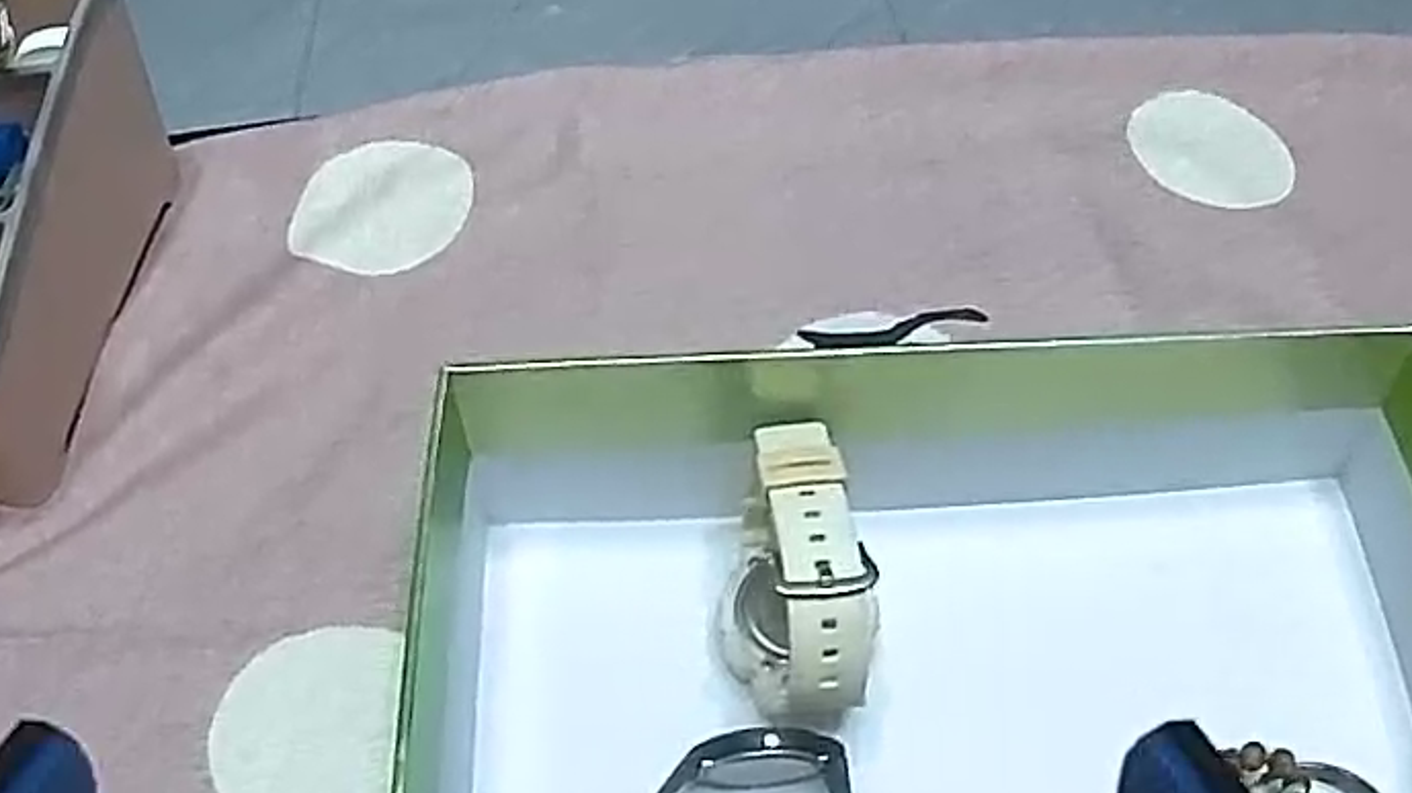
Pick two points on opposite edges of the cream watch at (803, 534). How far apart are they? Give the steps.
True size ≈ 7.5 cm
Endpoints: (793, 719), (810, 422)
Apparent size = sqrt((810 - 793)^2 + (719 - 422)^2) = 297 px
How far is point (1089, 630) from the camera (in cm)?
33.3
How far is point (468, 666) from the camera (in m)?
0.321
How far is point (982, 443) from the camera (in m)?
0.335
